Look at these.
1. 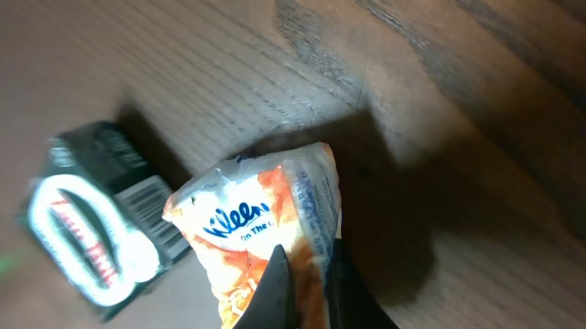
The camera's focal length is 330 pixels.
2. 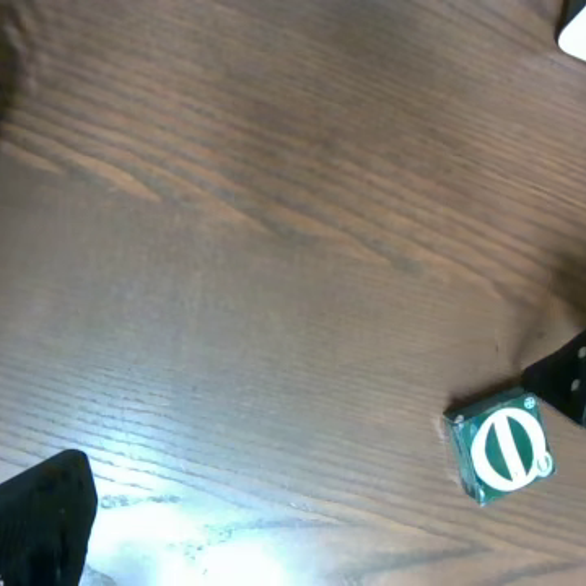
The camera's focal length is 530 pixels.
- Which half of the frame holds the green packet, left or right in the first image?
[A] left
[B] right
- [A]
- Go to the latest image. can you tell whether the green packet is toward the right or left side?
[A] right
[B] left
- [A]
